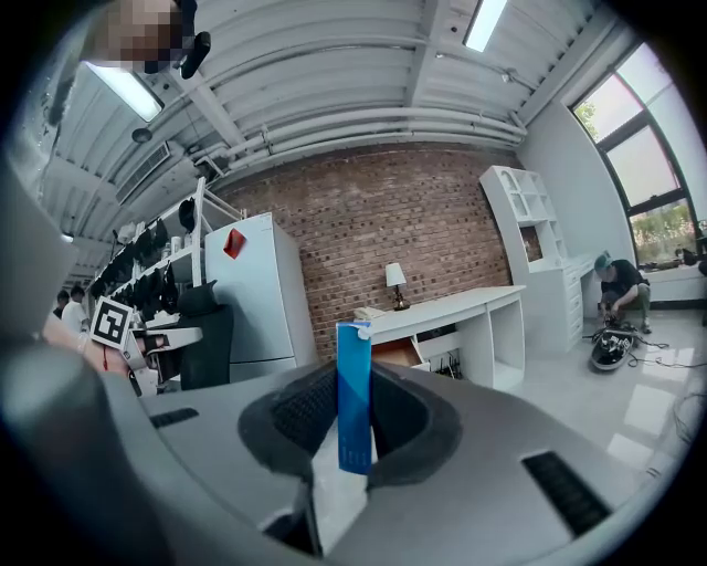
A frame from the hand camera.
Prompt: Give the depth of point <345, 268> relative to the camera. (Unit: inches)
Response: 57.2

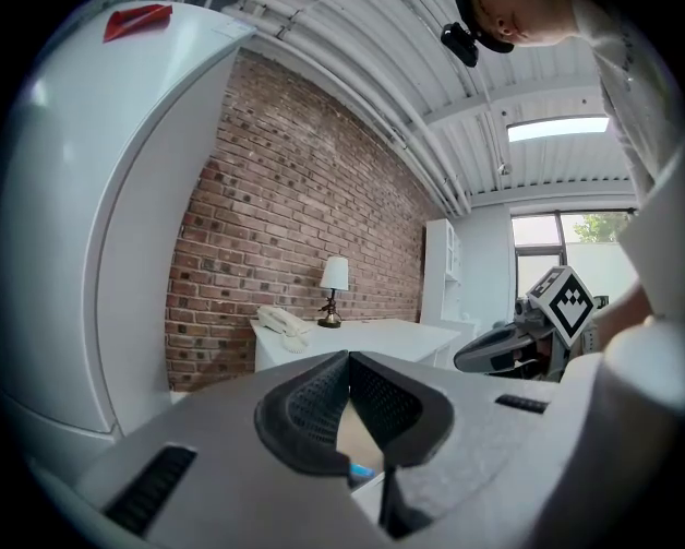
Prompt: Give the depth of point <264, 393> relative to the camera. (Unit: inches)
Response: 2.1

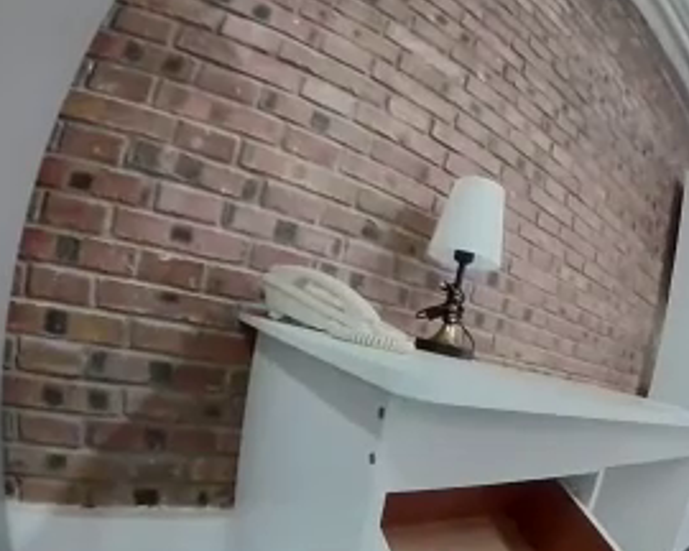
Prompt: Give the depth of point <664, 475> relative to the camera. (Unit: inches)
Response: 22.8

